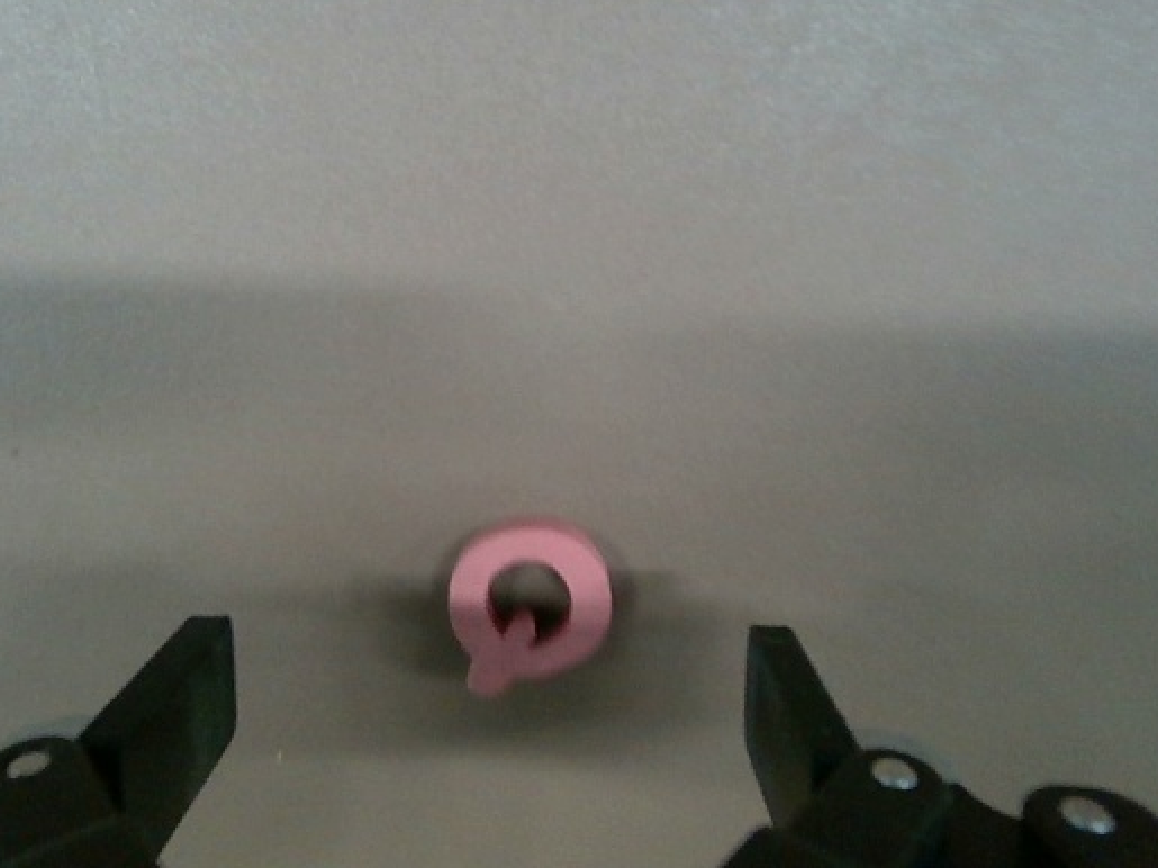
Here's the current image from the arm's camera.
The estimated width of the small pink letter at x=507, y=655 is 0.032 m.
